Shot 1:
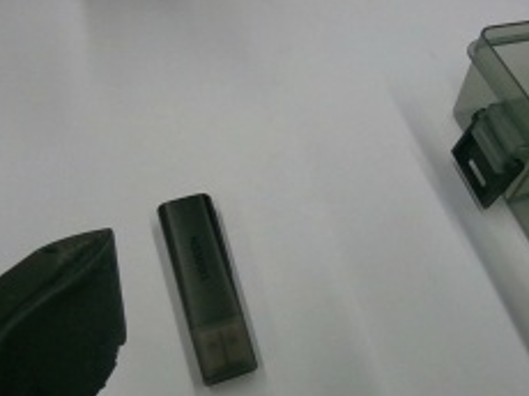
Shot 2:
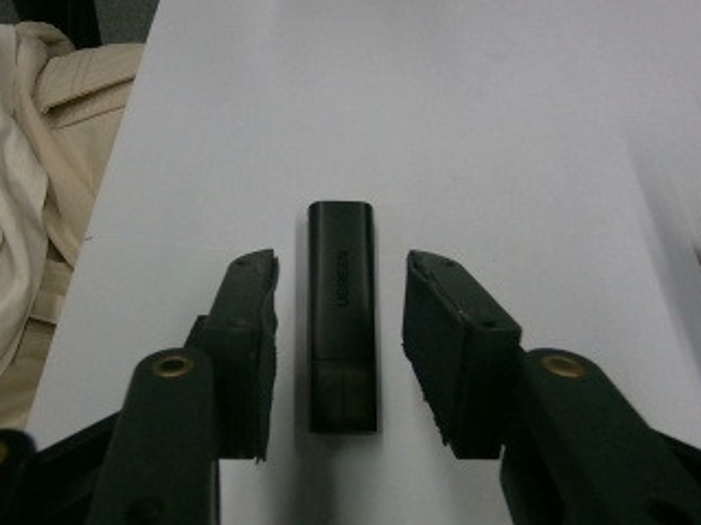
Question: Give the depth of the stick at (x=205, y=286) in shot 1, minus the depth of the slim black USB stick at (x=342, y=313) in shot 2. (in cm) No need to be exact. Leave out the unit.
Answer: 3

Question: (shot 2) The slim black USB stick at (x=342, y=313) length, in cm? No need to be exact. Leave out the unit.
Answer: 6

